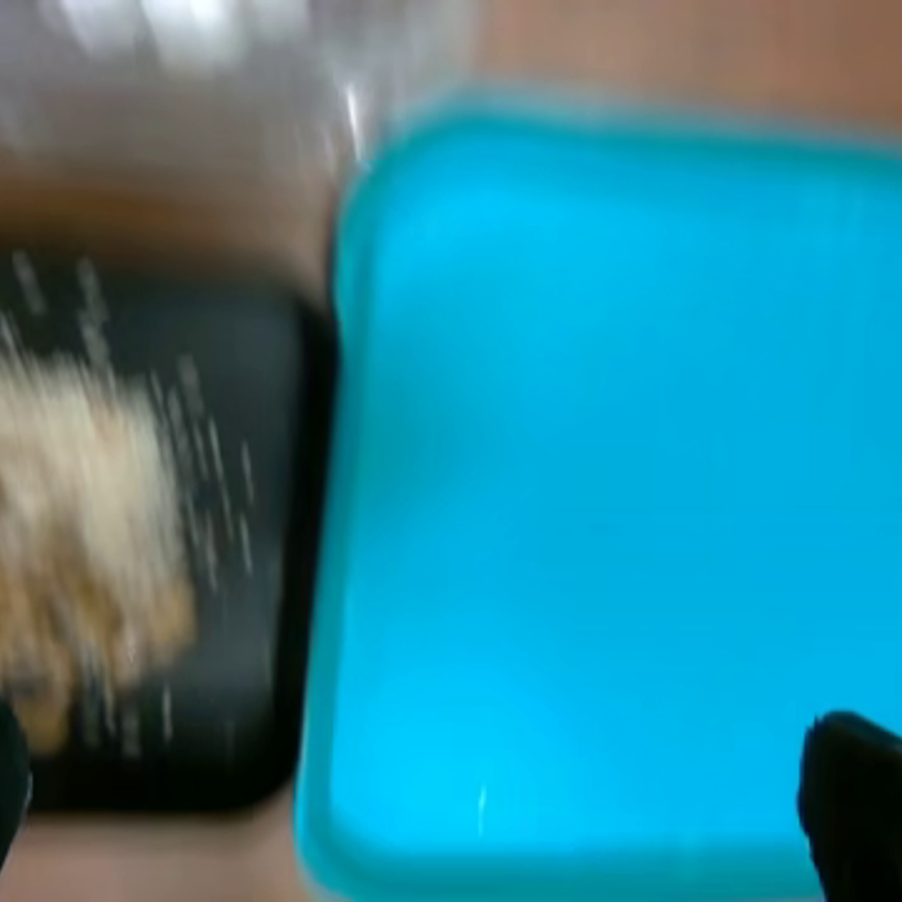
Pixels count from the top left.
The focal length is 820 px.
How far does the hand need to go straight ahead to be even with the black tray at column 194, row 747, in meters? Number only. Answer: 0.153
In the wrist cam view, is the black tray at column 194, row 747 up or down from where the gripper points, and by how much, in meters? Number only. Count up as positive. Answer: -0.160
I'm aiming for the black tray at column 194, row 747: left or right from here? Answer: left
